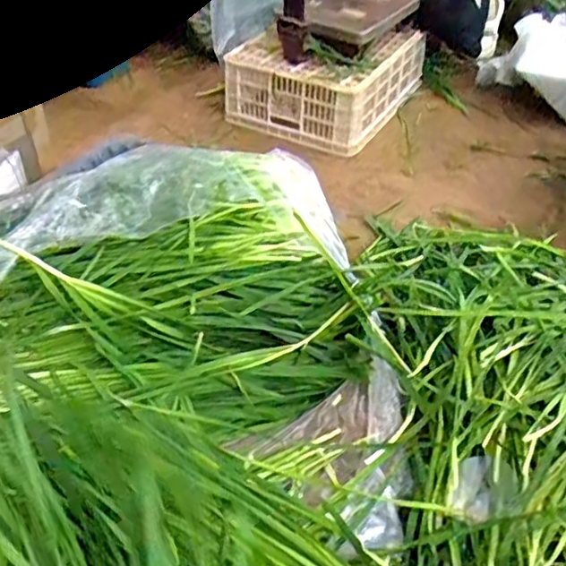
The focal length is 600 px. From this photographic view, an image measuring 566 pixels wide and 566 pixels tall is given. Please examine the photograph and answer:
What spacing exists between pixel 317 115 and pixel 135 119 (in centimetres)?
54.0

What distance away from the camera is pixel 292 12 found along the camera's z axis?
4.827ft

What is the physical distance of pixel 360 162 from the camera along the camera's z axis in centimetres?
161.4

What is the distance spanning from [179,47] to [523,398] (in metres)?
1.60

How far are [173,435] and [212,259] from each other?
0.813ft

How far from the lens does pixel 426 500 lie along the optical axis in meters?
0.70

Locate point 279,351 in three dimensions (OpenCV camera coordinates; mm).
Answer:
(-4, 92, 806)

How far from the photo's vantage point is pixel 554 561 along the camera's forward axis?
2.078ft

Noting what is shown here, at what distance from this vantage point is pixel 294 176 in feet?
3.10

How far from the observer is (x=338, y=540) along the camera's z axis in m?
0.65

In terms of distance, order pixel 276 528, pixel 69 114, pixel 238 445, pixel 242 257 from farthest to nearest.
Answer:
1. pixel 69 114
2. pixel 242 257
3. pixel 238 445
4. pixel 276 528

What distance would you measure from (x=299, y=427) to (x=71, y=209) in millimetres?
412

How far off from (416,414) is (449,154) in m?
1.17

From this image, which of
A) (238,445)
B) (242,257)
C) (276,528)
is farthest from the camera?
(242,257)

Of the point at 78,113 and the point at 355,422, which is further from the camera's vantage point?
the point at 78,113

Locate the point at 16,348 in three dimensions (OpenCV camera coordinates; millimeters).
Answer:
(-329, 81, 738)

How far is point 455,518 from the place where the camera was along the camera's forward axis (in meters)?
0.66

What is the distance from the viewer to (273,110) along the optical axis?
1.59 meters

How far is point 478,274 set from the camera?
88.6 centimetres

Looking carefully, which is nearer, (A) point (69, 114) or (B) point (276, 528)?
(B) point (276, 528)

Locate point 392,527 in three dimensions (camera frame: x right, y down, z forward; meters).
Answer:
(0.124, 0.276, 0.675)

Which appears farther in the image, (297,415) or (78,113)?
(78,113)

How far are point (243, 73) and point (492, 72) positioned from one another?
0.82m
